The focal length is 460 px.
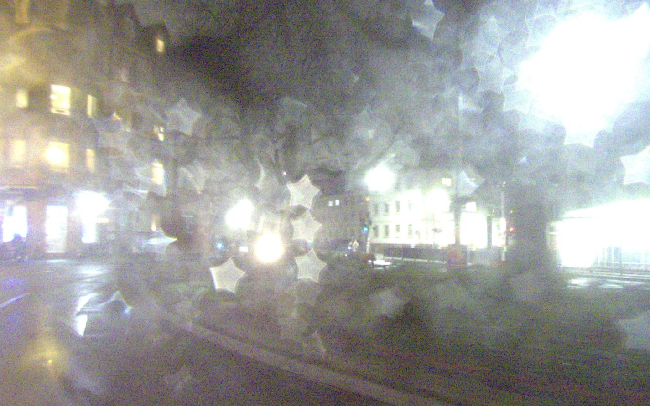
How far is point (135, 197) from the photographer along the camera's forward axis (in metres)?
35.2

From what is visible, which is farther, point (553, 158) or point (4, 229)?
point (553, 158)

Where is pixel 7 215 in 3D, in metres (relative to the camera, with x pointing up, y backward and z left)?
(-0.68, -24.46, 16.93)

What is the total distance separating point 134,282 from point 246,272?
13.7ft

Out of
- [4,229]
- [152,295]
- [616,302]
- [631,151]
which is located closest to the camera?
[616,302]

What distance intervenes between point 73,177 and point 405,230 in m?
39.3

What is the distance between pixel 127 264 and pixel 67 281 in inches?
441

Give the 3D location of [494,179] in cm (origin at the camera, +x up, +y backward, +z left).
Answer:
(278, -5631, -2107)

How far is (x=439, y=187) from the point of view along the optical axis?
56188 mm

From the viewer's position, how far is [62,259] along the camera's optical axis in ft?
93.9

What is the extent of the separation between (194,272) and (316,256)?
5.17 meters

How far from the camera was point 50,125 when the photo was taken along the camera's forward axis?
93.7ft

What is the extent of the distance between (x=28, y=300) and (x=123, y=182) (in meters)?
25.7

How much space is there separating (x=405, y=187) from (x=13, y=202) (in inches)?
1661

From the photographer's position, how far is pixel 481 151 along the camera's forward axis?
186ft

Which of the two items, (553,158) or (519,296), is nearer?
(519,296)

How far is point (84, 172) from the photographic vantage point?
30.5 meters

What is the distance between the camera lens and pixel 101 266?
2338cm

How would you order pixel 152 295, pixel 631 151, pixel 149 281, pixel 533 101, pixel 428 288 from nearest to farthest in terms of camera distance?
1. pixel 533 101
2. pixel 428 288
3. pixel 152 295
4. pixel 149 281
5. pixel 631 151

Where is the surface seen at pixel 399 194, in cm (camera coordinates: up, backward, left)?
(102, -5958, -980)

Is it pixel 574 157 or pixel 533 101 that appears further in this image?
pixel 574 157

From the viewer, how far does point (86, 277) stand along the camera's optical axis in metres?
16.8

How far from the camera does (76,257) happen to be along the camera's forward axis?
29338 millimetres
